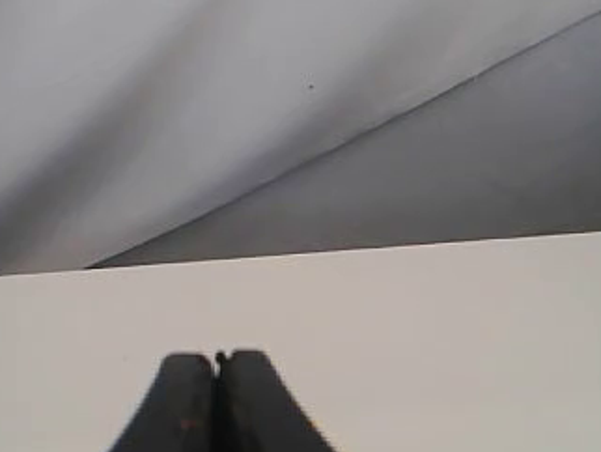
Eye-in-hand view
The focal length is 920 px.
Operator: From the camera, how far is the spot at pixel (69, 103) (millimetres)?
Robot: It's about 893 mm away.
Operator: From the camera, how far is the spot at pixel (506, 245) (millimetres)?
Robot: It's about 735 mm away.
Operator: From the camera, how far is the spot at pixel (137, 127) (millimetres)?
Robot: It's about 920 mm away.
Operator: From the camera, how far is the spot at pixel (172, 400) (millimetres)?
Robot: It's about 101 mm away.
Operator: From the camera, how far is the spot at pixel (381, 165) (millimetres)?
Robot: It's about 1013 mm away.
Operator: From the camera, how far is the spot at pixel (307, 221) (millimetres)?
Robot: It's about 1017 mm away.
